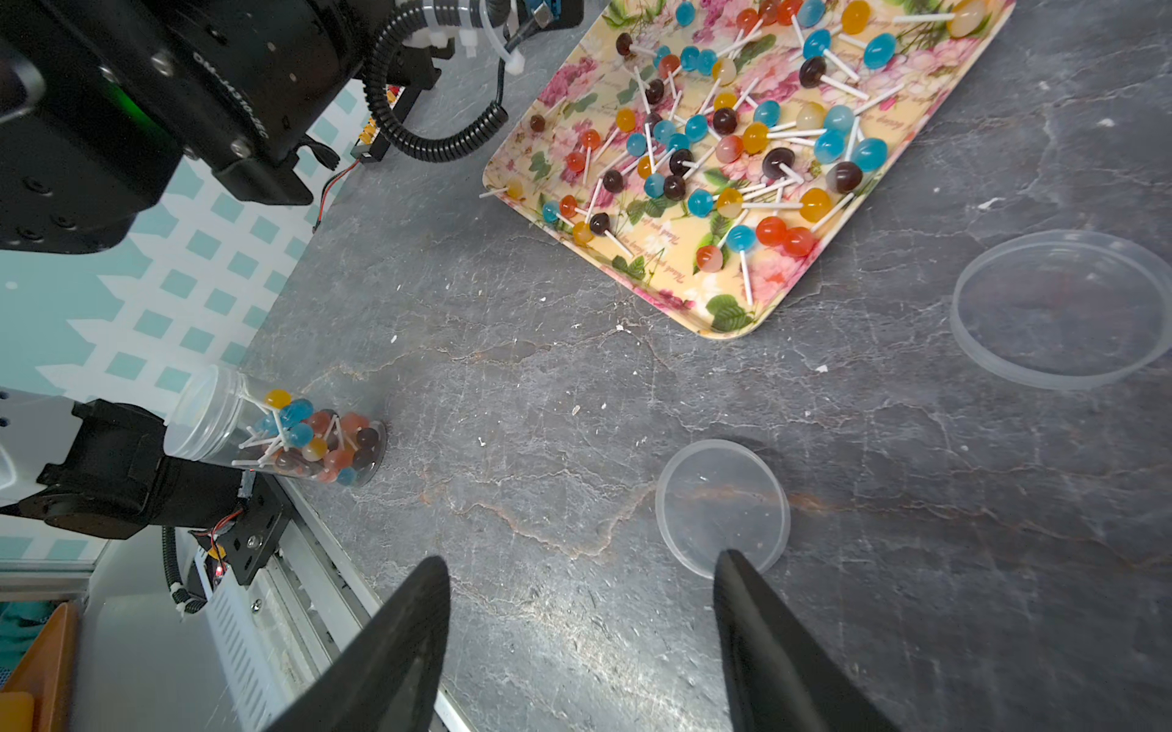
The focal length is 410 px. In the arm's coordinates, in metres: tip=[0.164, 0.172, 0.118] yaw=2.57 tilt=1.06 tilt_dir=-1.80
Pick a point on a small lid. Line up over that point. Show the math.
Small lid: at (723, 508)
Where the gripper would land: (710, 593)
Gap right in the picture: about 0.011 m
Gap up in the picture: about 0.032 m
Picture right, in the arm's axes = (cos(yaw), sin(yaw)) = (cos(2.57), sin(2.57)) = (-0.841, 0.541)
Picture up, in the arm's axes = (-sin(yaw), cos(yaw)) = (-0.541, -0.841)
Move = gap right * picture right + gap up * picture up = 0.011 * (-0.841, 0.541) + 0.032 * (-0.541, -0.841) = (-0.027, -0.021) m
Target = tip + move = (0.164, 0.172) + (-0.027, -0.021) = (0.137, 0.151) m
Length of the move = sqrt((-0.027)^2 + (-0.021)^2) = 0.034 m
Lined up to begin with (within 0.02 m)? 0.034 >= 0.02, so no
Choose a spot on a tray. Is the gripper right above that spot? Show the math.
Tray: at (715, 327)
Where the gripper would land: (710, 593)
Gap right in the picture: about 0.022 m
Gap up in the picture: about 0.117 m
Picture right, in the arm's axes = (cos(yaw), sin(yaw)) = (cos(2.57), sin(2.57)) = (-0.841, 0.541)
Picture up, in the arm's axes = (-sin(yaw), cos(yaw)) = (-0.541, -0.841)
Move = gap right * picture right + gap up * picture up = 0.022 * (-0.841, 0.541) + 0.117 * (-0.541, -0.841) = (-0.082, -0.086) m
Target = tip + move = (0.164, 0.172) + (-0.082, -0.086) = (0.082, 0.086) m
Length of the move = sqrt((-0.082)^2 + (-0.086)^2) = 0.119 m
Lined up (within 0.02 m)? 0.119 >= 0.02, so no
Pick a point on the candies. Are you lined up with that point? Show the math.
Candies: at (729, 127)
Where the gripper would land: (710, 593)
Gap right in the picture: about 0.054 m
Gap up in the picture: about 0.237 m
Picture right, in the arm's axes = (cos(yaw), sin(yaw)) = (cos(2.57), sin(2.57)) = (-0.841, 0.541)
Picture up, in the arm's axes = (-sin(yaw), cos(yaw)) = (-0.541, -0.841)
Move = gap right * picture right + gap up * picture up = 0.054 * (-0.841, 0.541) + 0.237 * (-0.541, -0.841) = (-0.174, -0.170) m
Target = tip + move = (0.164, 0.172) + (-0.174, -0.170) = (-0.010, 0.002) m
Length of the move = sqrt((-0.174)^2 + (-0.170)^2) = 0.243 m
Lined up (within 0.02 m)? 0.243 >= 0.02, so no
